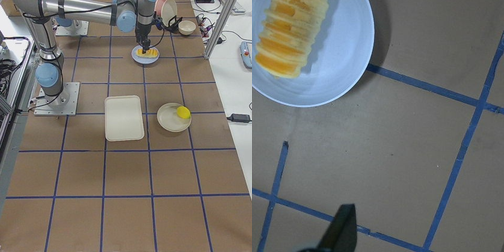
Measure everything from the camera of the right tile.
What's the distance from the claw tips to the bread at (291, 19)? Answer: 11.4 in
